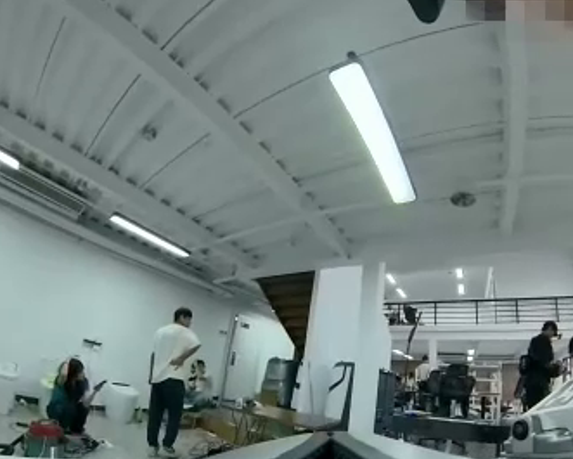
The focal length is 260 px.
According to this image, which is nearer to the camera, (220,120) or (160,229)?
(220,120)

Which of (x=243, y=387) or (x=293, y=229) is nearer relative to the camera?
(x=293, y=229)

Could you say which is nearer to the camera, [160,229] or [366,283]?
[366,283]

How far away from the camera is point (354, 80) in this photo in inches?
54.89

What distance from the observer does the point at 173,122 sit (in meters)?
2.314

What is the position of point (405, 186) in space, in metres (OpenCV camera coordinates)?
(0.914, -0.373, 1.965)

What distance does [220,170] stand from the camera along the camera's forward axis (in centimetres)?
279.9

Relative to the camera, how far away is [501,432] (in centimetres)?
119.1

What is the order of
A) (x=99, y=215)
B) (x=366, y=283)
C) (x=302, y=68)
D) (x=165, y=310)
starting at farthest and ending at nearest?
(x=165, y=310), (x=99, y=215), (x=366, y=283), (x=302, y=68)

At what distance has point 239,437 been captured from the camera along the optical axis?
2864 millimetres

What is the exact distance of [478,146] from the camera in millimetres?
1817

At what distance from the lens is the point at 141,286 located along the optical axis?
4.456m

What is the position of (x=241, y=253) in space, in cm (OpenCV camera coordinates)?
(-74.0, 38.1, 433.5)

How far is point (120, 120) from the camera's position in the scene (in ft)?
7.637

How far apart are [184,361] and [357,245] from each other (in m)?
2.564

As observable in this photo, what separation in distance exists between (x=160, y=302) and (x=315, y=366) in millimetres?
3175

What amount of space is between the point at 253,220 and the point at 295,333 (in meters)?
2.641

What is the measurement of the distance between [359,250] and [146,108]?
279.6 centimetres

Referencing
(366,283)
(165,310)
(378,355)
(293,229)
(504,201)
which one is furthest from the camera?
(165,310)

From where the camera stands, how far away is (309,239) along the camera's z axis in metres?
3.707

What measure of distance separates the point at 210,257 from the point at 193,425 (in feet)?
9.530

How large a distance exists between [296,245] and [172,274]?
2.492 m

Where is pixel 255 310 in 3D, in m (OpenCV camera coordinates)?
(-0.729, 1.780, 5.662)
